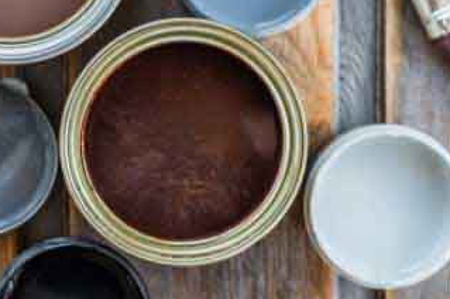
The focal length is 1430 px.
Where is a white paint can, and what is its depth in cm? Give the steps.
Pixel: (385, 206)
Edges: (342, 136), (430, 274)
Apparent size = √((430 − 342)² + (274 − 136)²) = 164 px
Actual size ≈ 6.1 cm
Depth = focal length × actual size / apparent size = 1430 × 6.1 / 164 = 53.2 cm
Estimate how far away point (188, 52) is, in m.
0.494
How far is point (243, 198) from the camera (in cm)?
50.1
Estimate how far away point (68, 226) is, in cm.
53.8
